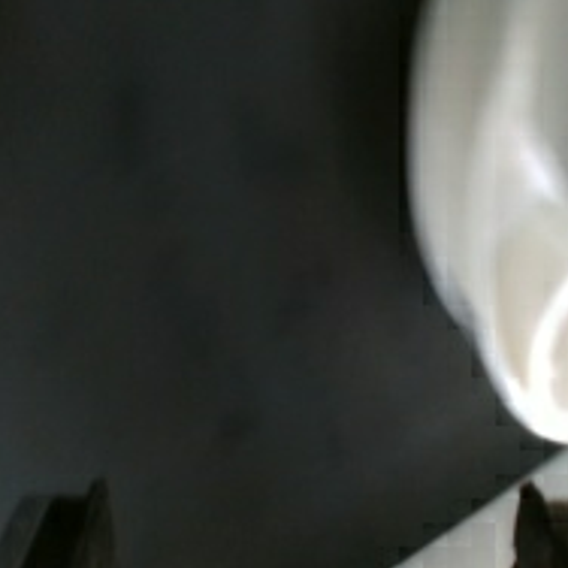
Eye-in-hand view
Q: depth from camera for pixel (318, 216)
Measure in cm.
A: The depth is 14.2 centimetres.
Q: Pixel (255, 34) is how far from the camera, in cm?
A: Looks like 12.4 centimetres.
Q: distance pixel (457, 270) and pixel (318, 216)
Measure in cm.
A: About 4.0 centimetres.
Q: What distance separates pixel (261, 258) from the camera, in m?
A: Estimated at 0.141 metres.
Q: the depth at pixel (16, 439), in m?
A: Pixel (16, 439) sits about 0.138 metres away.
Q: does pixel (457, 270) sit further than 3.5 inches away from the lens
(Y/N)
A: Y.
